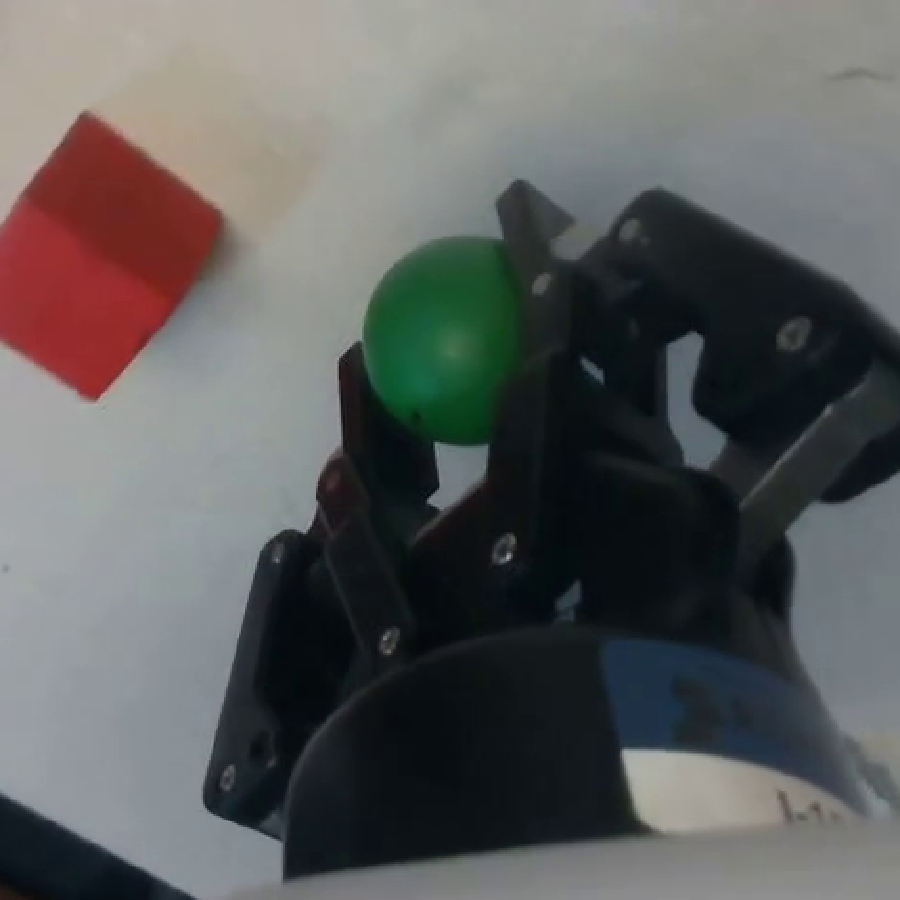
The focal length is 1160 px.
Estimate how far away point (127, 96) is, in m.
0.32
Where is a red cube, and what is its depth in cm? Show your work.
Pixel: (106, 238)
Edge pixels: (22, 352), (160, 169)
Span in pixels = √((160 - 22)² + (352 - 169)²) = 229 px
Real span ≈ 6.5 cm
Depth = focal length × real span / span in pixels = 1160 × 6.5 / 229 = 32.9 cm
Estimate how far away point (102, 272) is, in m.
0.31
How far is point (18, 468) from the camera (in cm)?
44.2
